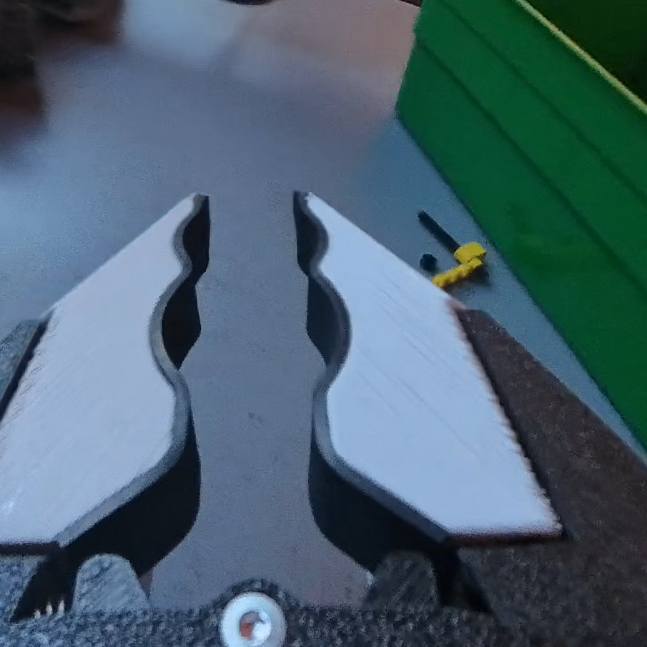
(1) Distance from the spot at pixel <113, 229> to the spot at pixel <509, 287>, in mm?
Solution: Approximately 190 millimetres
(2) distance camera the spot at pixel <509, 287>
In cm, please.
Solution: Approximately 29.2 centimetres
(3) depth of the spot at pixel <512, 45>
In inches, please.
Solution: Approximately 10.1 inches
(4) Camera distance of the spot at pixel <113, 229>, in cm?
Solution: Approximately 24.4 centimetres
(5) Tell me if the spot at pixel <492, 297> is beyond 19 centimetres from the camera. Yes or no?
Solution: Yes
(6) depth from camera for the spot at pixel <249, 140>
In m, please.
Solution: Approximately 0.306 metres
